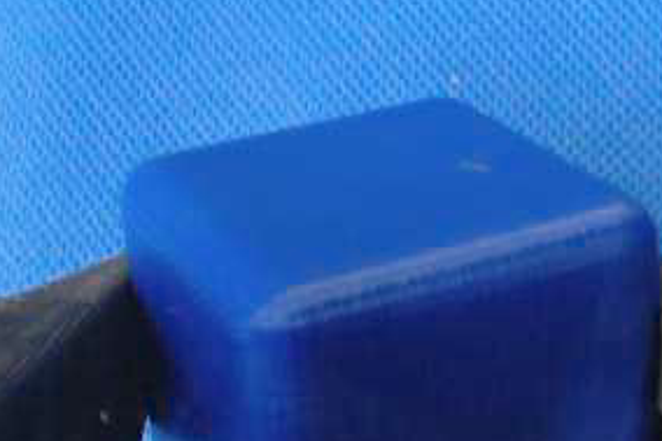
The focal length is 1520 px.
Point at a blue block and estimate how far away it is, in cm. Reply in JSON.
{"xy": [402, 304], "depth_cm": 11.3}
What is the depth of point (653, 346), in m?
0.13
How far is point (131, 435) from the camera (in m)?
0.15
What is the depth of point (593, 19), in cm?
18.4
